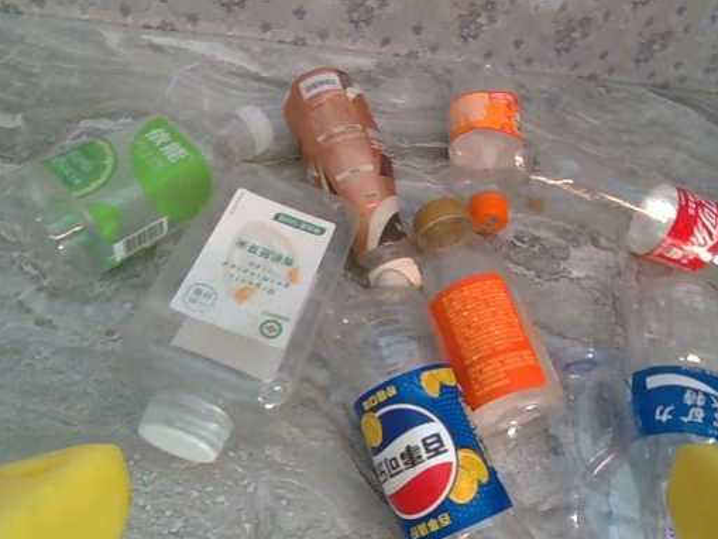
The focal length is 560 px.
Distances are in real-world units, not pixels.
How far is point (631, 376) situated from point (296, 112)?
0.285 metres

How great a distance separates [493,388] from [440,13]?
38.5 cm

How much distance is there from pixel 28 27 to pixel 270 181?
9.81 inches

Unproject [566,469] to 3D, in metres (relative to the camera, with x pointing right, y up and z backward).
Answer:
(0.128, -0.123, -0.334)

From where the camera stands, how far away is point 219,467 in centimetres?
28.8

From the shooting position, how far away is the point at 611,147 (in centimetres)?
53.7

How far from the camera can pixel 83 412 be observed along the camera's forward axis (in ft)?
0.939

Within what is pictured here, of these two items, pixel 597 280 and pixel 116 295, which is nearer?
pixel 116 295

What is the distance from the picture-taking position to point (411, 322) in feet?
1.018

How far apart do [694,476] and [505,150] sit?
35.9 cm

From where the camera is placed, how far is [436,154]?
463mm

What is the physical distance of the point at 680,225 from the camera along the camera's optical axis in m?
0.412

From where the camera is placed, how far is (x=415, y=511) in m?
0.253

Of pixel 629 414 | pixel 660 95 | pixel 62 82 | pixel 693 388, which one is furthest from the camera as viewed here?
pixel 660 95

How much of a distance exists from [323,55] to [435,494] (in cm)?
38.9

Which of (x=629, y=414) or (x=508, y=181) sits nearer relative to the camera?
(x=629, y=414)

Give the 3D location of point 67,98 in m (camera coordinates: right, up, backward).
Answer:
(-0.204, 0.120, -0.395)

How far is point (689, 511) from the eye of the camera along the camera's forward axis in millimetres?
85

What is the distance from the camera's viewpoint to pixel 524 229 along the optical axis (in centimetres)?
44.1

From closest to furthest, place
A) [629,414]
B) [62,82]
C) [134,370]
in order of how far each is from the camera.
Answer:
[134,370] → [629,414] → [62,82]

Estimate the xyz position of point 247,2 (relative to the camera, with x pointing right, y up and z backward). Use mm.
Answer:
(-95, 229, -478)

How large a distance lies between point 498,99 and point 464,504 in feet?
1.020
